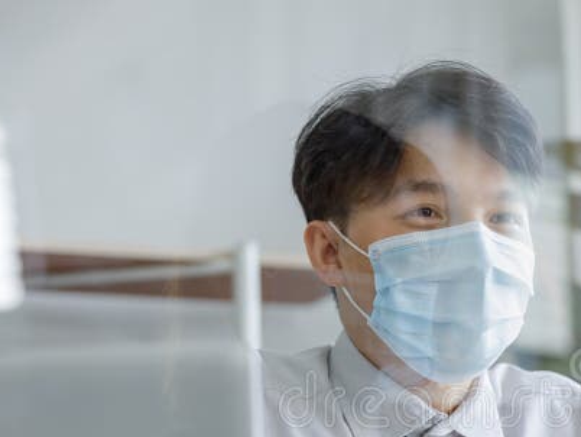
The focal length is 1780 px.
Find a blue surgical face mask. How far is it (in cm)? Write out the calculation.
Position in the image: (448, 297)
Edge pixels: (349, 301), (532, 294)
Apparent size = sqrt((532 - 349)^2 + (301 - 294)^2) = 183 px
True size ≈ 18.6 cm
Distance = focal length * true size / apparent size = 1780 * 18.6 / 183 = 180.9 cm
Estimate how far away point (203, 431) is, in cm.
148.5
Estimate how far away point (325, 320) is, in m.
1.773
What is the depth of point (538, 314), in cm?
184.5
